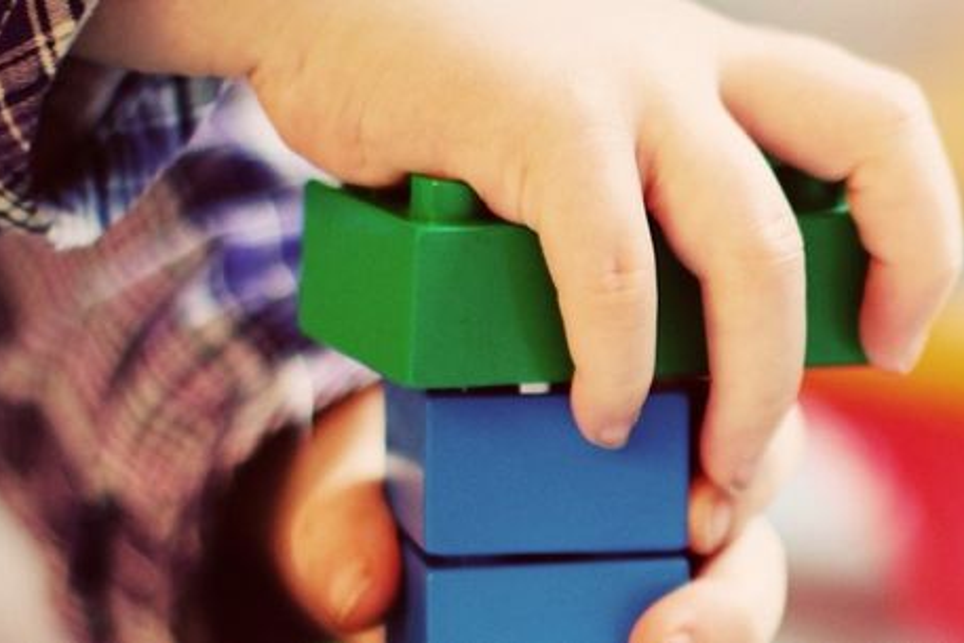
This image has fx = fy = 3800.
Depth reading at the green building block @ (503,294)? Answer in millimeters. 422mm
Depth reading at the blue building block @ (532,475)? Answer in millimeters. 434mm
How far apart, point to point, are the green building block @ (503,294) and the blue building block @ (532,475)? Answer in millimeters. 24mm
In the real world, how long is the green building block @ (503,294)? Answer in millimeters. 63mm
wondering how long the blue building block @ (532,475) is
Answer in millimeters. 34mm
